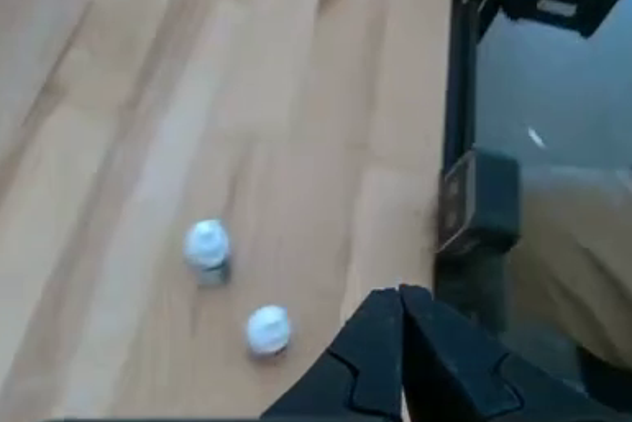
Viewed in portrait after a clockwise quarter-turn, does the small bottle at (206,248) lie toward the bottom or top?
top
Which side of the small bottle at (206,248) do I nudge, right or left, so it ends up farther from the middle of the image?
right
